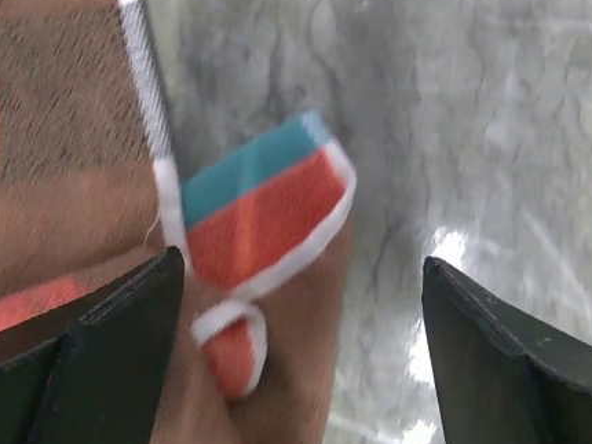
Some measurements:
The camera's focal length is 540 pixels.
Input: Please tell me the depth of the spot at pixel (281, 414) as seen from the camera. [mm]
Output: 174
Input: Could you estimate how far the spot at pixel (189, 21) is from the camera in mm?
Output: 162
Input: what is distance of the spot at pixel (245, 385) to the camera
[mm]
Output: 172
